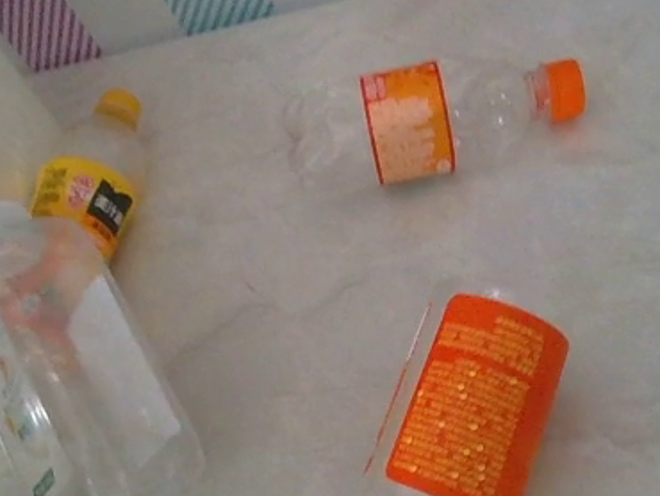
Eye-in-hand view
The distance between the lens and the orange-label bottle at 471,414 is 241 mm.
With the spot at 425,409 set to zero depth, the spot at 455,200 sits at 137 mm.
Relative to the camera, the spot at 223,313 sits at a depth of 397 mm.
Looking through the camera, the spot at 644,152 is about 358 mm away.
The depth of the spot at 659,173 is 347 mm.
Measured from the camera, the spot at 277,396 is 350 mm away.
